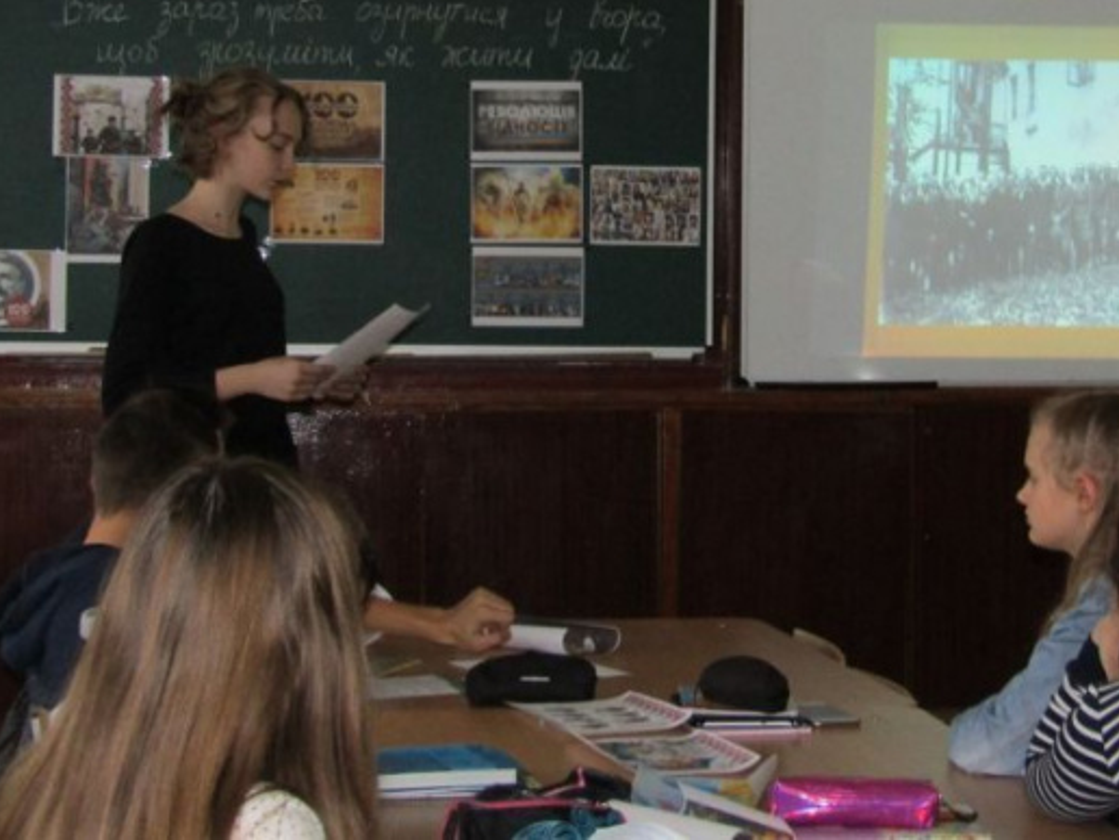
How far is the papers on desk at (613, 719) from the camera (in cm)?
259.8
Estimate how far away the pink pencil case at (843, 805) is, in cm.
211.9
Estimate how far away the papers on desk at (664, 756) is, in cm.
238.3
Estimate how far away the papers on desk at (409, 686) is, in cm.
280.5
